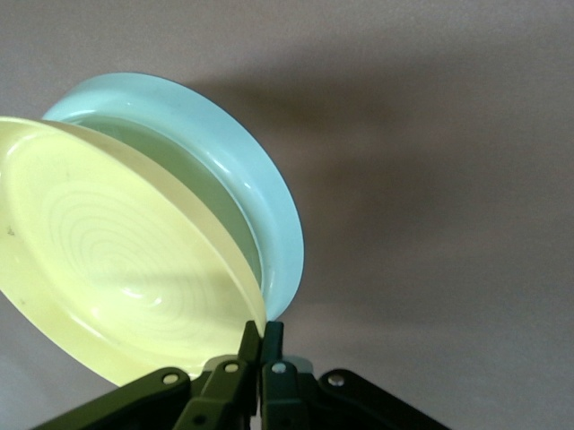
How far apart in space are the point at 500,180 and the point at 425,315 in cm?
8.3

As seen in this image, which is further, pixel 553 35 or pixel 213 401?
pixel 553 35

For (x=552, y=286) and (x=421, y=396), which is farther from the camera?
(x=421, y=396)

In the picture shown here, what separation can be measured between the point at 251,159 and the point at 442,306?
0.407 ft

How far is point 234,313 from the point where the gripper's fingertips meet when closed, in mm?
21

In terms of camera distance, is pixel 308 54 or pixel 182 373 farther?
pixel 308 54

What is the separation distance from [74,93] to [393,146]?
0.15 meters

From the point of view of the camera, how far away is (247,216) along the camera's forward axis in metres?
0.17

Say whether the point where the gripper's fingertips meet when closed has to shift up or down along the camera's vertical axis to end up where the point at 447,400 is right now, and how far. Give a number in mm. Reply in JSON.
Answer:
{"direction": "down", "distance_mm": 54}

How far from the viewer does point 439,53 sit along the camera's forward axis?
12.9 centimetres

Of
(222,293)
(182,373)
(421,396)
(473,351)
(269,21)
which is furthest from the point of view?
(421,396)

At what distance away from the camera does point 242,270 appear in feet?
0.45

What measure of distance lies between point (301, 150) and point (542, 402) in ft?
0.62

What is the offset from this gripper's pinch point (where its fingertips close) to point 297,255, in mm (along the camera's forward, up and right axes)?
(26, 38, 15)

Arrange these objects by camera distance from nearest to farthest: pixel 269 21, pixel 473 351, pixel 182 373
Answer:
pixel 182 373 < pixel 269 21 < pixel 473 351

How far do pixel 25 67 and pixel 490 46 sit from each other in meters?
0.23

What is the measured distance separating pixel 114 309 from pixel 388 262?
0.509 ft

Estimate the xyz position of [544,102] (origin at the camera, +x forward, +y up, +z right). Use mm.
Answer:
(126, 42, 93)

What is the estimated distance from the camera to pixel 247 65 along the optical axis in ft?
0.51

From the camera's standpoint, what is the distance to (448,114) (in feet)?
0.45

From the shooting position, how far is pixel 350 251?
182 mm

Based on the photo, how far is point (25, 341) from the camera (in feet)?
1.17

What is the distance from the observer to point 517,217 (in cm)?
14.7

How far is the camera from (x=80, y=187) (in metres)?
0.15

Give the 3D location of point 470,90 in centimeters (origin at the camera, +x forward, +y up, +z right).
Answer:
(13.1, 4.8, 6.9)

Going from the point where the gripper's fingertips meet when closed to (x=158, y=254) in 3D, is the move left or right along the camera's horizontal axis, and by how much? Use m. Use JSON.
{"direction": "left", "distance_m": 0.051}

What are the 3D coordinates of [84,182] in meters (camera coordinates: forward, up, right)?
(0.152, 0.015, -0.090)
